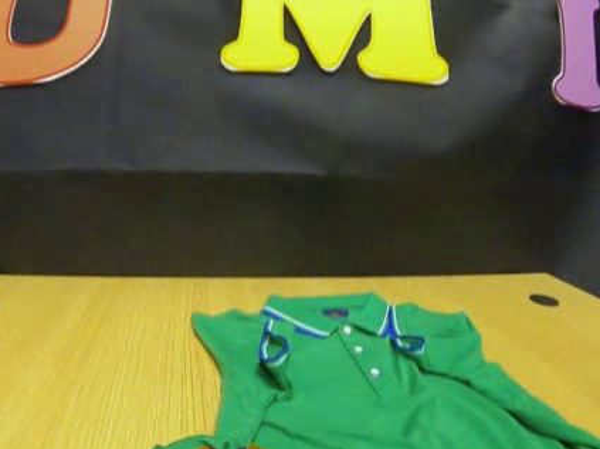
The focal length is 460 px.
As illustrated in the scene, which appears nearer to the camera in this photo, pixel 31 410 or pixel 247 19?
pixel 31 410

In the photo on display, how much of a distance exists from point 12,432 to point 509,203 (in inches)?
29.03

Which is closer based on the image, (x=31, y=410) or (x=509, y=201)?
(x=31, y=410)

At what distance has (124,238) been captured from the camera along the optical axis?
0.614 m

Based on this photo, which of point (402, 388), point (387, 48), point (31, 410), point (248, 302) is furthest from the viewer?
point (387, 48)

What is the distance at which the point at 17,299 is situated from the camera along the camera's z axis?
49.2 centimetres

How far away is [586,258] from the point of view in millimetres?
714

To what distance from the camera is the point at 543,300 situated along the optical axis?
603 millimetres

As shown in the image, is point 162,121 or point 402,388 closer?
point 402,388

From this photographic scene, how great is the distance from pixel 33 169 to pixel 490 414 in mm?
641

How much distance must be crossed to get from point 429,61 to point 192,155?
39.2 cm

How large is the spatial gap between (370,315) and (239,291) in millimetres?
192

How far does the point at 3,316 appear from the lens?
439 millimetres

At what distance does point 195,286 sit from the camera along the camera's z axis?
60.8 centimetres

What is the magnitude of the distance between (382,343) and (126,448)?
0.901 ft

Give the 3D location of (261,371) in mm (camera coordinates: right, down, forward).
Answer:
(-32, 149, 383)

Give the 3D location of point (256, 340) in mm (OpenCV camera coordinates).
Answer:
(-43, 134, 447)

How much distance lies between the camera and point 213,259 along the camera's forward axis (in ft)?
2.130

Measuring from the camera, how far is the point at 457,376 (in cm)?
37.4

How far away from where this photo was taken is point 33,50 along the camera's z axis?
542 millimetres

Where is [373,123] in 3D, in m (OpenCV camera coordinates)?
(0.110, -0.167, 0.643)

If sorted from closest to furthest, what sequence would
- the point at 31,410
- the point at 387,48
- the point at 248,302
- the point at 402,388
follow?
the point at 31,410 → the point at 402,388 → the point at 248,302 → the point at 387,48

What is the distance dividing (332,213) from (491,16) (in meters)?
0.469
